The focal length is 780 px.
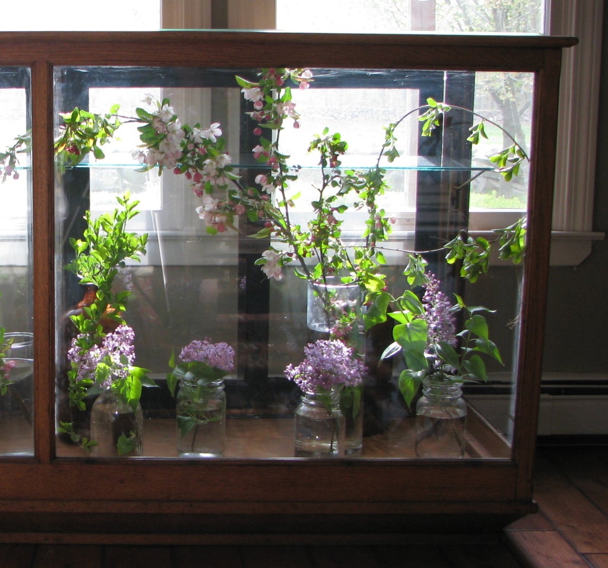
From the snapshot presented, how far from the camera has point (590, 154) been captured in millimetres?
1935

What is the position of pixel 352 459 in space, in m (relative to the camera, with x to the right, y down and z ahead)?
(0.08, 0.31, 1.36)

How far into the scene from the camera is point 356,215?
4.48 feet

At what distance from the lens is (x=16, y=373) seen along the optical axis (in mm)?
1358

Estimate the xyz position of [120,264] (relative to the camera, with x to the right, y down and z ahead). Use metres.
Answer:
(-0.32, -0.03, 1.37)

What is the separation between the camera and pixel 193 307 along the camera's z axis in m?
1.38

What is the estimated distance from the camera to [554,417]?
6.70 ft

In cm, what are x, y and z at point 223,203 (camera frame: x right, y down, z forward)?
(-14, -14, 135)

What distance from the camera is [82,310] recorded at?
137 cm

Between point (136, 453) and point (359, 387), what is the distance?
0.41 m

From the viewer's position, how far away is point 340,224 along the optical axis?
1364 mm

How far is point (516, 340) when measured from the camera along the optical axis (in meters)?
1.34

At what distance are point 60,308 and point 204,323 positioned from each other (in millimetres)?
250

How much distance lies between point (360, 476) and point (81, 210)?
671 mm

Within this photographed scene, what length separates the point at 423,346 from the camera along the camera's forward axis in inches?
54.7

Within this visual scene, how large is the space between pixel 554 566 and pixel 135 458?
788 mm

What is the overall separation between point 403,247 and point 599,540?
719mm

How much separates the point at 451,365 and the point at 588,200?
0.80 meters
